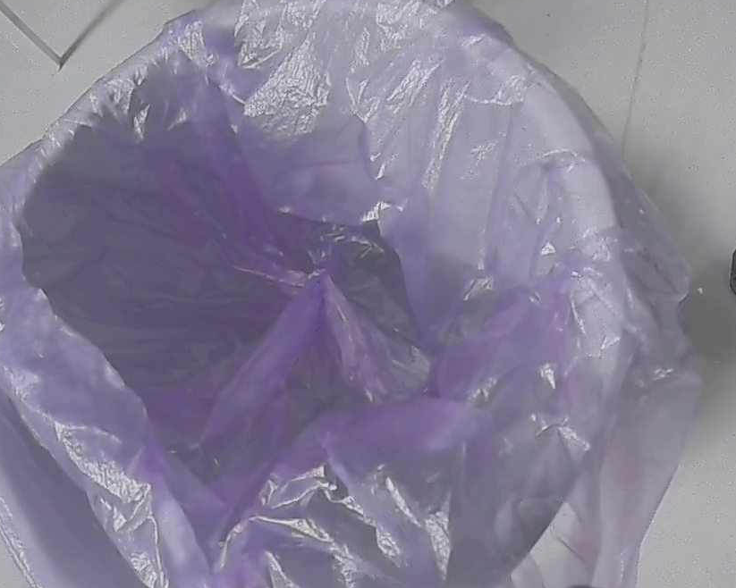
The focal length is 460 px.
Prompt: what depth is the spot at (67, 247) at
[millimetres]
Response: 195

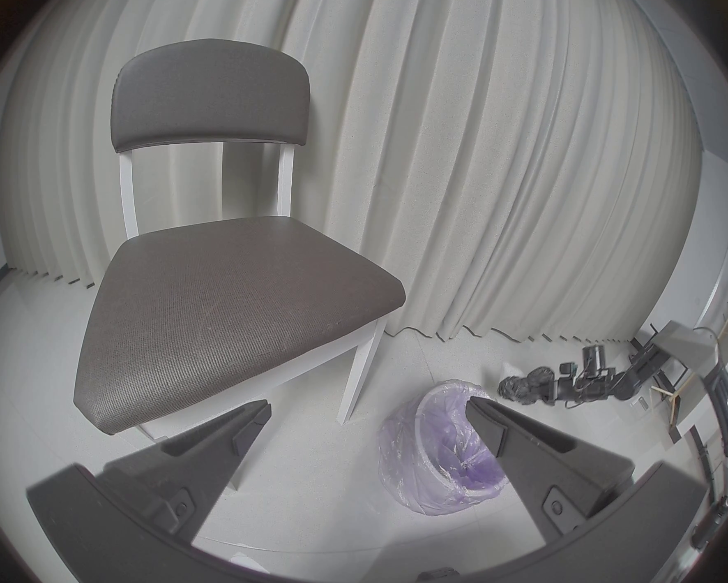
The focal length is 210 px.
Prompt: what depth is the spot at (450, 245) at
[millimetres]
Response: 681

